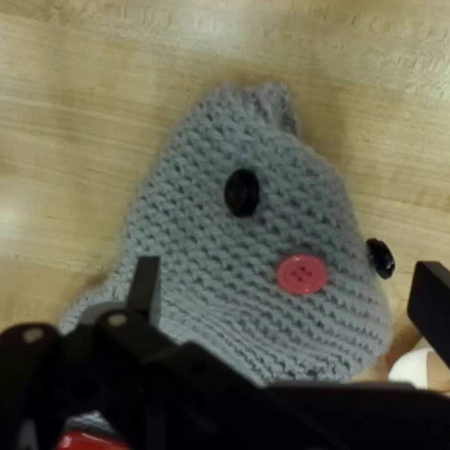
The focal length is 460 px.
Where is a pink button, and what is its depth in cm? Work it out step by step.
Location: (302, 273)
Edges: (276, 274), (327, 274)
Size in the image = 327 - 276 = 51 px
Physical size: about 1.9 cm
Distance = focal length * physical size / size in the image = 460 * 1.9 / 51 = 17.1 cm
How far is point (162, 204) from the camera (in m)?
0.193
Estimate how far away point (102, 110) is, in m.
0.209
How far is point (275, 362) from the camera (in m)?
0.217
